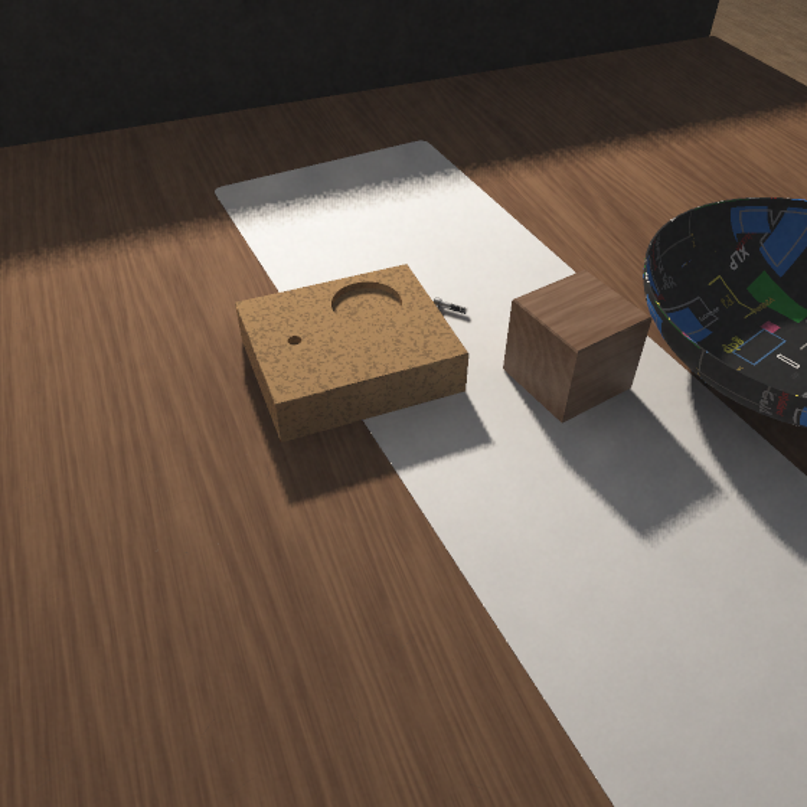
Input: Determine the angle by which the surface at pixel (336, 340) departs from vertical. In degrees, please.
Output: 90
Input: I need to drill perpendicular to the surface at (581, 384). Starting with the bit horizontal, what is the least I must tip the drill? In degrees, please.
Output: 0
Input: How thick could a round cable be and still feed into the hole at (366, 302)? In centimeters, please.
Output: 5
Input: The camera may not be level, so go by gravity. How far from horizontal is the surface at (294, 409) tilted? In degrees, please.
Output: 90
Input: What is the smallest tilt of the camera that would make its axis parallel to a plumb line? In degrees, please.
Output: 45
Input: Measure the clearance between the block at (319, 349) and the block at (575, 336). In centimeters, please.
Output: 3
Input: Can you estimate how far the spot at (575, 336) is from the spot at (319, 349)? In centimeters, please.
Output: 16
